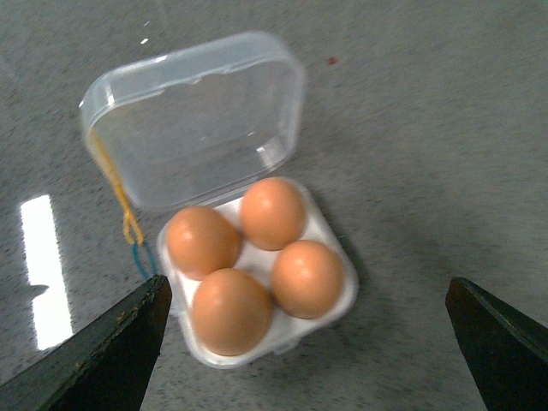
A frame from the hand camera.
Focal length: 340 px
[INFO] required jaw opening for the egg at (231, 314): 3.9cm
